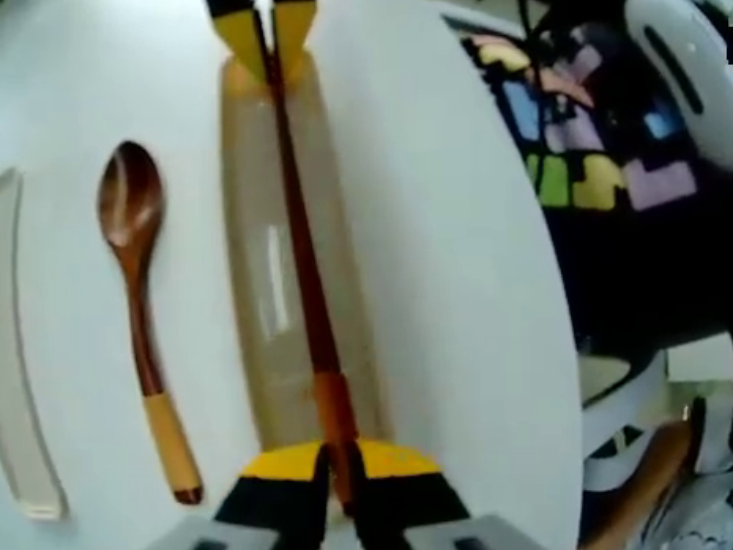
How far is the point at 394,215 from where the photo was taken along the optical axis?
16.0 cm

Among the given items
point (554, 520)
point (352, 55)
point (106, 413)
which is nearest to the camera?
point (106, 413)

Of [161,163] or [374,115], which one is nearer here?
[161,163]

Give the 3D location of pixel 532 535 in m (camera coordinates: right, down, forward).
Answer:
(0.104, 0.151, 0.132)

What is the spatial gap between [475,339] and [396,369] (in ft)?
0.139

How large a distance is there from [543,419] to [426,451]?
0.071 meters

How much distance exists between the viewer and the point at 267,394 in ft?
0.426

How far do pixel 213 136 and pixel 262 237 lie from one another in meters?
0.069

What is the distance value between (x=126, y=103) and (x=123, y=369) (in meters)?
0.168

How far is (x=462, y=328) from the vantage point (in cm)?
15.3

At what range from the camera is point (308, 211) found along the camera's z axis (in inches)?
5.91

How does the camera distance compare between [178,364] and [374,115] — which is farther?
[374,115]

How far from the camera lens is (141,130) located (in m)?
0.149

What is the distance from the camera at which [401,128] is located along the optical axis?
6.87 inches

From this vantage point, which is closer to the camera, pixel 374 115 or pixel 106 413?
pixel 106 413

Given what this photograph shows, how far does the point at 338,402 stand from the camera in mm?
117

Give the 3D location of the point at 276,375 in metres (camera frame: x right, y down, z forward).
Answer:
(-0.038, 0.043, 0.132)

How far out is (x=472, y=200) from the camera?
171 mm

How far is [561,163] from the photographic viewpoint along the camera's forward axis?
21.6cm

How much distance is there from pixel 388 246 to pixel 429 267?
2.2 centimetres

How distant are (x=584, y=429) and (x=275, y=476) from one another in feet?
0.920

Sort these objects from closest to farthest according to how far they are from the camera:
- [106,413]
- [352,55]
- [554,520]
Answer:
[106,413] < [554,520] < [352,55]

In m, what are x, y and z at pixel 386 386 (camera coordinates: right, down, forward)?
(0.009, 0.049, 0.140)
